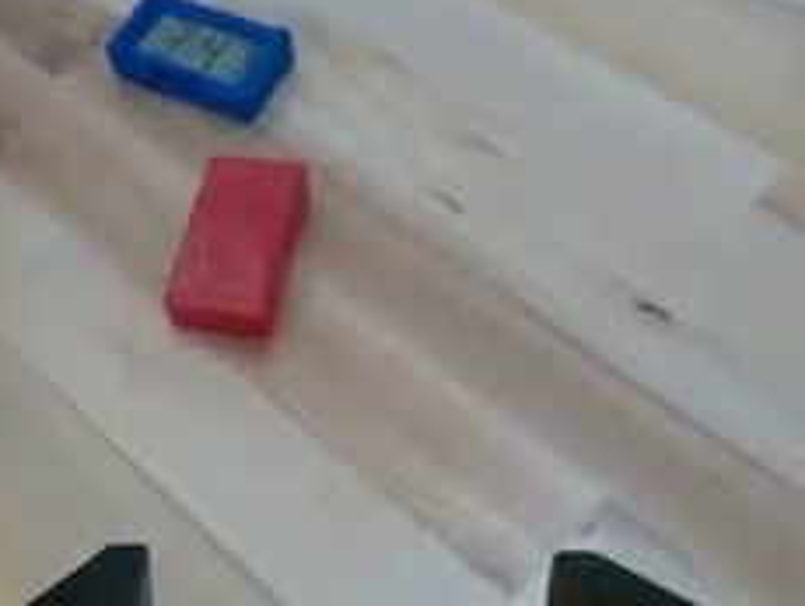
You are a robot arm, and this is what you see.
Question: In a vertically flipped version of this photo, is the red block located at <250, 215> on the right or left? Format: JSON
Answer: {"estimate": "left"}

Question: Laying a cloth over one half of the frame, left or right, which half leaves the red block located at <250, 215> covered? Format: JSON
Answer: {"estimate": "left"}

